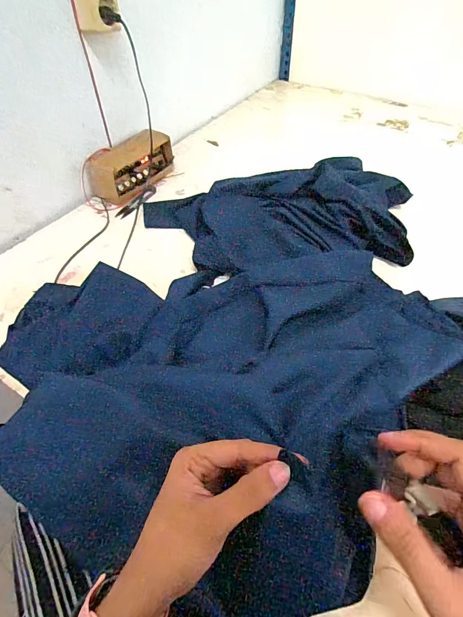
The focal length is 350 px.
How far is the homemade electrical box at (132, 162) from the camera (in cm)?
73.7
